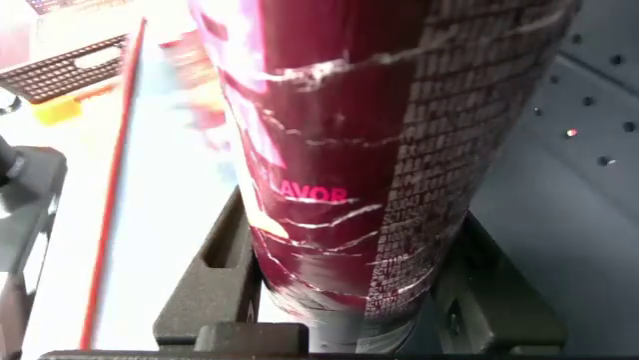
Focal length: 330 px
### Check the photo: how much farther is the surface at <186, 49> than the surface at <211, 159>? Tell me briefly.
Just about 125 millimeters.

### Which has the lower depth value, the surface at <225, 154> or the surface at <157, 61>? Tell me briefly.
The surface at <225, 154>, it seems.

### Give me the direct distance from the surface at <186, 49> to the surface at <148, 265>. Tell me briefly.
About 273 millimeters.

